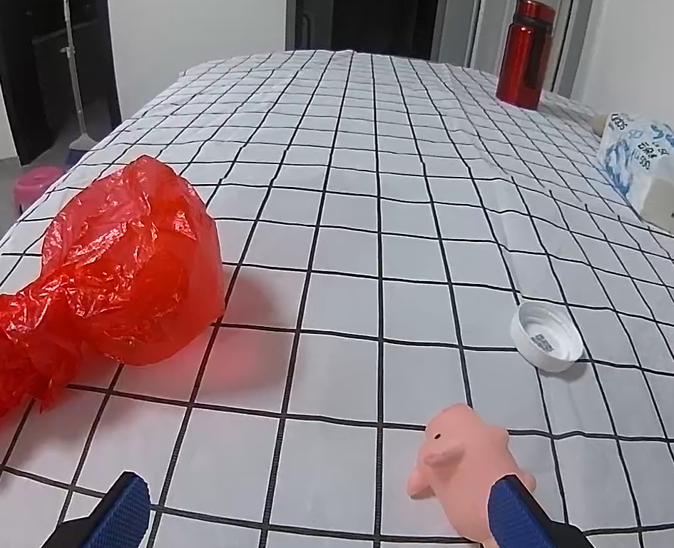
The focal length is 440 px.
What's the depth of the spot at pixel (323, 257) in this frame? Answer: approximately 25.0 centimetres
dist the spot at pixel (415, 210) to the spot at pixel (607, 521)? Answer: approximately 22.7 centimetres
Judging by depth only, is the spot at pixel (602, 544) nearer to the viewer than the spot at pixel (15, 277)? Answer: yes
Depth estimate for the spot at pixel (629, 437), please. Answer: approximately 16.4 centimetres
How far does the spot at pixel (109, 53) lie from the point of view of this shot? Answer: approximately 186.6 centimetres
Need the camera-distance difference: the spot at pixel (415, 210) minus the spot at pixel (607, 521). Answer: approximately 17.0 centimetres
